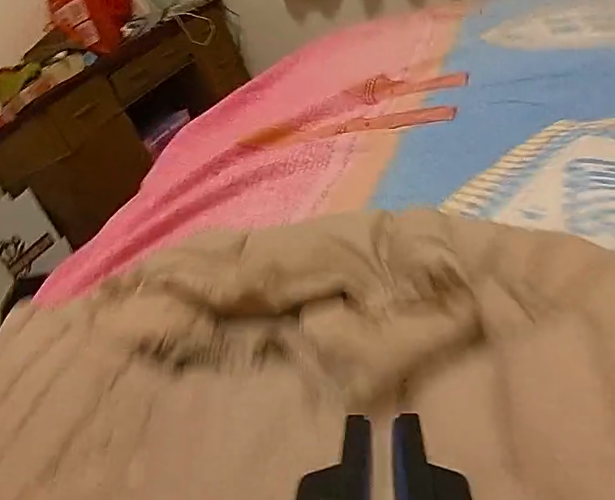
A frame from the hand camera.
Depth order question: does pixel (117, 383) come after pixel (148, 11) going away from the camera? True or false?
False
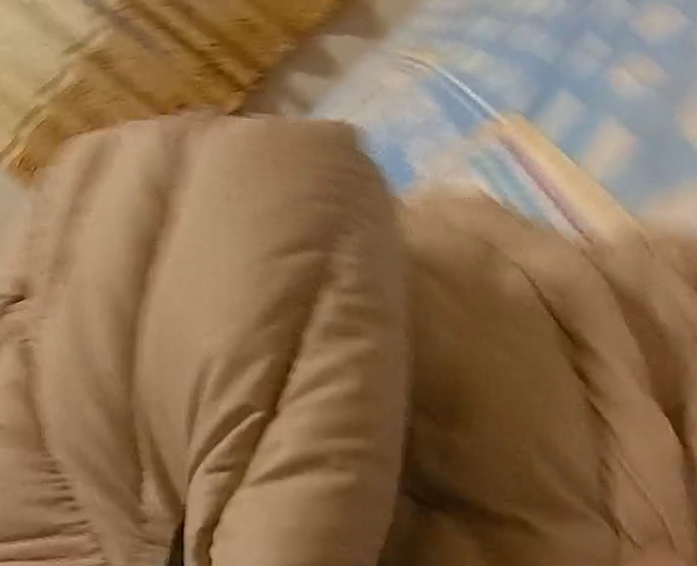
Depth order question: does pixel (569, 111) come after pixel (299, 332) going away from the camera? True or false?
True
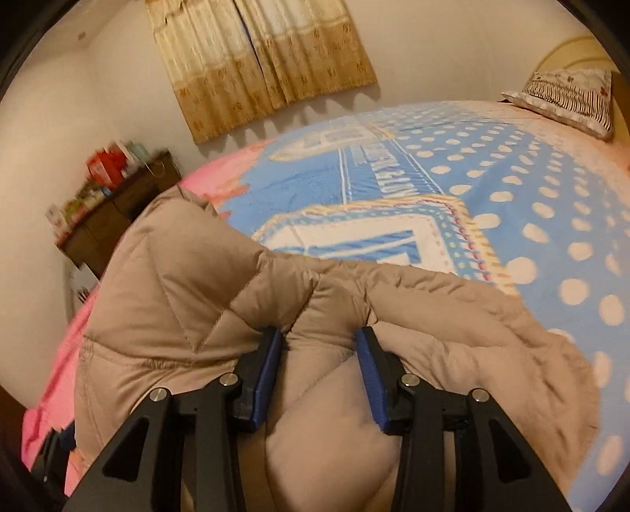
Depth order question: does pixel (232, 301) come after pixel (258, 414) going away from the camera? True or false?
True
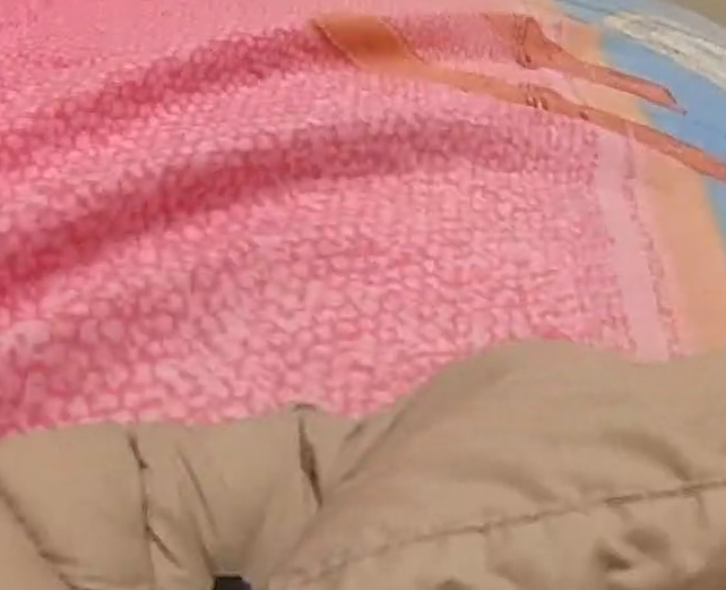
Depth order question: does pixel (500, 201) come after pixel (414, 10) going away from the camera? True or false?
False
